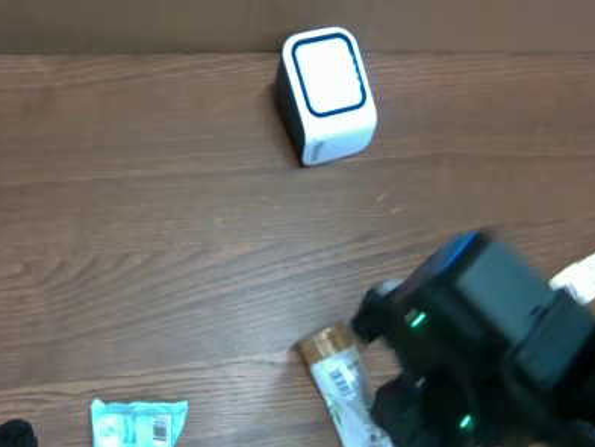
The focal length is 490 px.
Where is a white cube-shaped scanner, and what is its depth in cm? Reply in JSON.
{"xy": [324, 99], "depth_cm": 52.9}
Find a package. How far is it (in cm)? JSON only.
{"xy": [137, 429], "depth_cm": 43.9}
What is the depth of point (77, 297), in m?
0.490
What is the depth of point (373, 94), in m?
0.630
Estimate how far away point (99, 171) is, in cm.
53.4
